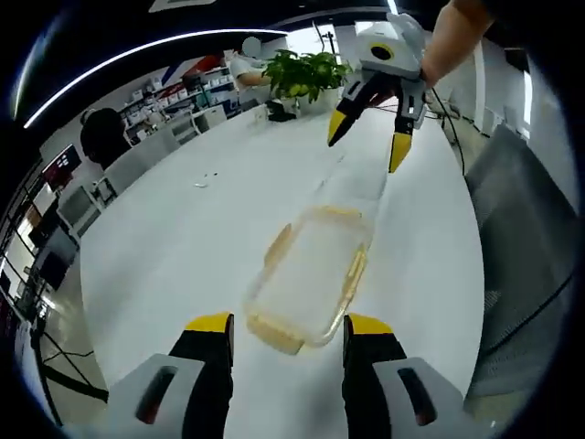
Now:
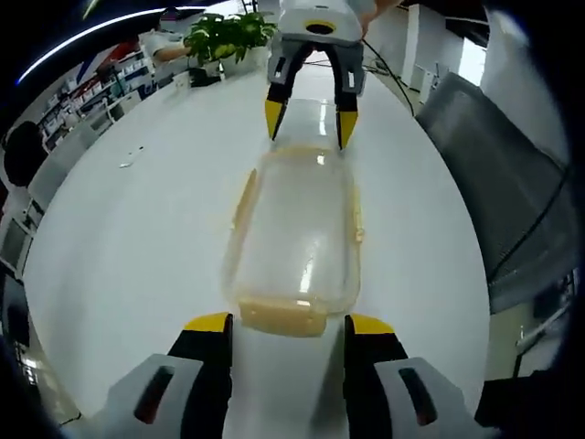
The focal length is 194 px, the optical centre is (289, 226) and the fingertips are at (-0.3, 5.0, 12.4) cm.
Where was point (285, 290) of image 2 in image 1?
[284, 316]
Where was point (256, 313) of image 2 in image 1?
[258, 325]
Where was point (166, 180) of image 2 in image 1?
[230, 209]
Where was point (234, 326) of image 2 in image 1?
[236, 328]
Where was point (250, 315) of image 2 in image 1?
[254, 325]
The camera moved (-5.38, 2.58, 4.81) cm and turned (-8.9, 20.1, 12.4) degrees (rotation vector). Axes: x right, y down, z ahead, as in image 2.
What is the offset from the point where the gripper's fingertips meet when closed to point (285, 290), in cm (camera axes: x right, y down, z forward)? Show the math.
Match in image 1: (284, 316)
Lens distortion: small
With the camera's turn undone = (284, 316) rotated by (8.9, -20.1, -12.4) degrees = (232, 292)
Disparity in x = 232 − 285 = -53 px
Pixels from centre = 232 − 289 = -57 px
Depth = (focal length × move right − pixels from centre × move ahead) ÷ disparity = (194 × (-5.38) − (-57) × 4.81) ÷ (-53) = (-1043.72 − (-274.17)) ÷ (-53) = -769.55 ÷ (-53) = 14.5 cm
Right of the camera ≈ -0.3 cm
Down from the camera ≈ 5.0 cm
Offset = (right, down, depth) − fingertips = (-0.3, 5.0, 14.5) − (-0.3, 5.0, 12.4) = (0.0, 0.0, 2.1) cm
Between the fingers? no
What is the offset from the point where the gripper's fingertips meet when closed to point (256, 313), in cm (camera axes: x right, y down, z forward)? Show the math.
Match in image 1: (258, 325)
Lens distortion: small
With the camera's turn undone = (258, 325) rotated by (8.9, -20.1, -12.4) degrees = (207, 309)
Disparity in x = 207 − 256 = -49 px
Pixels from centre = 207 − 289 = -82 px
Depth = (focal length × move right − pixels from centre × move ahead) ÷ disparity = (194 × (-5.38) − (-82) × 4.81) ÷ (-49) = (-1043.72 − (-394.42)) ÷ (-49) = -649.3 ÷ (-49) = 13.3 cm
Right of the camera ≈ -2.4 cm
Down from the camera ≈ 6.4 cm
Offset = (right, down, depth) − fingertips = (-2.4, 6.4, 13.3) − (-0.3, 5.0, 12.4) = (-2.1, 1.4, 0.9) cm
Between the fingers? maybe
